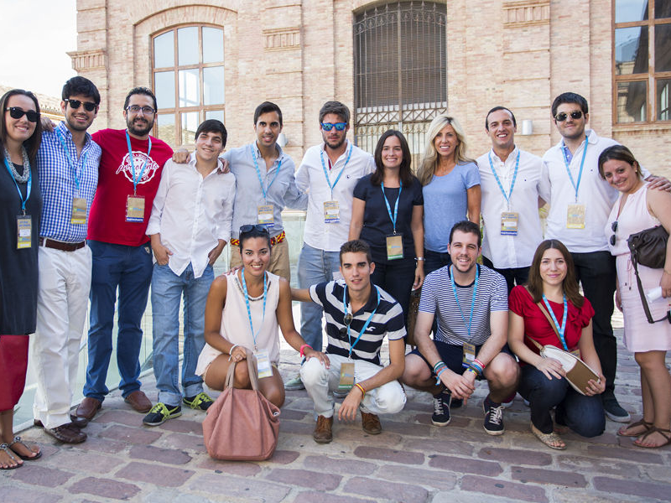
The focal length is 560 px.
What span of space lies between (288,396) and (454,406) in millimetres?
1325

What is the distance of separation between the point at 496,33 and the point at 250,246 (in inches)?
452

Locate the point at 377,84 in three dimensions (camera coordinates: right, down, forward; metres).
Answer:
(1.04, -4.21, 14.16)

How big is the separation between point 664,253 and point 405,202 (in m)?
1.74

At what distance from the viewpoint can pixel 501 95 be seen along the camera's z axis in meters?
13.1

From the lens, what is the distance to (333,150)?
4638mm

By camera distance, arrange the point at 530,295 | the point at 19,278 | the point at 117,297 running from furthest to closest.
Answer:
the point at 117,297 > the point at 530,295 > the point at 19,278

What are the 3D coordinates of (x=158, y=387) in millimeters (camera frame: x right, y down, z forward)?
(-1301, 999, 4085)

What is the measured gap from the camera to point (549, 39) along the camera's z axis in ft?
42.1

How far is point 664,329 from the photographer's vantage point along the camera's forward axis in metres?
3.59

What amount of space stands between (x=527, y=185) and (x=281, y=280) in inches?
79.0

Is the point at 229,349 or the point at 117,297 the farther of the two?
the point at 117,297

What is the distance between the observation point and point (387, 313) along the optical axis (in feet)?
12.4

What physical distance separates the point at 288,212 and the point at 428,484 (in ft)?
35.2

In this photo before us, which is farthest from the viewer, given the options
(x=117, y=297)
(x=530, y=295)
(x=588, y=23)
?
(x=588, y=23)

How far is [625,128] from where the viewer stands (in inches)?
508

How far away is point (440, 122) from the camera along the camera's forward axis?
14.2 ft

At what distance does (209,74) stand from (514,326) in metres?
14.0

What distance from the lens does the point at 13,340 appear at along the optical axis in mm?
3049

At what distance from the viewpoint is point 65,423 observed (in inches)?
141

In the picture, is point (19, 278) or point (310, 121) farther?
point (310, 121)

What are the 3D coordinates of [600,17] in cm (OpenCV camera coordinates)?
(600, -532, 1292)

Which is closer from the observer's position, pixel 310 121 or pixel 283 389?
pixel 283 389
